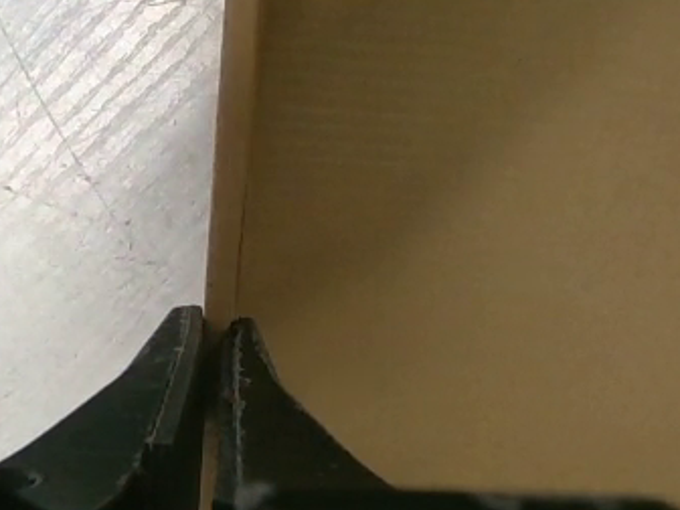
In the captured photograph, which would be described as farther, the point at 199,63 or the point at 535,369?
the point at 535,369

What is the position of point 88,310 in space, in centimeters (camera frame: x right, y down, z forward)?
(-6.5, 1.4, 19.9)

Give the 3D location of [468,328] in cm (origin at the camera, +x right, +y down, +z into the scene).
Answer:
(3.2, 1.9, 21.0)

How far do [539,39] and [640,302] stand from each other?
0.072 meters

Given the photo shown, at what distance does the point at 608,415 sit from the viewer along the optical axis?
221mm

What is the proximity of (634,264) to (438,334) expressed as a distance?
0.170 feet

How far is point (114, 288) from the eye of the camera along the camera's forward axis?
19.8 cm

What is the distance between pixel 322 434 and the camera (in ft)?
0.298

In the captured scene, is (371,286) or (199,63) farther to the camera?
(371,286)

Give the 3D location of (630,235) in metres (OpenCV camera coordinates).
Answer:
(0.071, -0.005, 0.207)

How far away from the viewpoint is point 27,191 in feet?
0.616

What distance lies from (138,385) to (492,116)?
0.397 feet

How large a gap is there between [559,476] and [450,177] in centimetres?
9.0

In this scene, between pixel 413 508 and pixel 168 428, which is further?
pixel 168 428

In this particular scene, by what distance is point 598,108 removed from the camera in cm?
19.6

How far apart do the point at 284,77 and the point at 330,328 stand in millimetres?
64

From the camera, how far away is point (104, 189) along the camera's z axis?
0.621ft

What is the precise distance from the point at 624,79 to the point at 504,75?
0.028 m

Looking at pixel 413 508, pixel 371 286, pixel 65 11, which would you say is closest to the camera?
pixel 413 508

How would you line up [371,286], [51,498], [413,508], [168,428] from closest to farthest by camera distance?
[413,508]
[51,498]
[168,428]
[371,286]

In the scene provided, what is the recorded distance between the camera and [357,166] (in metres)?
0.194

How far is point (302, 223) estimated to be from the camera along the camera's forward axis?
0.196m

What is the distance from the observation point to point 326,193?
19.5 cm
